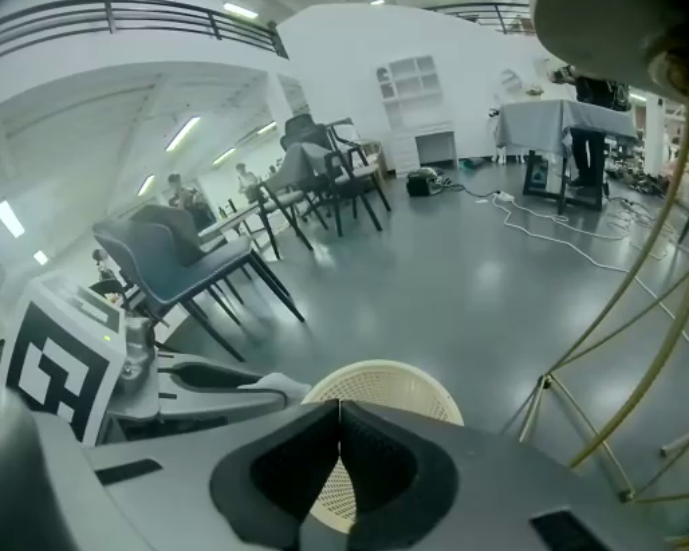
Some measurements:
### Camera-to-pixel [385, 394] range?
I'd say 0.37m.

### Could you estimate how far pixel [213, 140] is from the camera?
Maybe 4.11m.

### What's the distance to pixel [329, 264] from the camera position?
Looks like 1.39m.

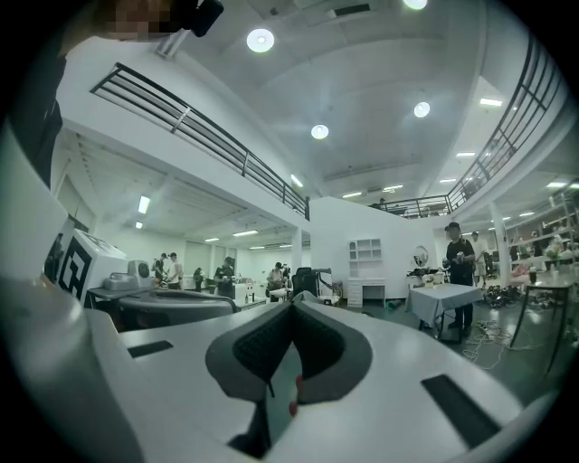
### Camera-to-pixel [403, 135] range?
I'd say 4.11m.

### Could you estimate how far pixel [401, 148] is from the camera?
Maybe 4.83m.

### What's the distance to pixel [389, 224] from the camera position?
Looks like 3.88m.

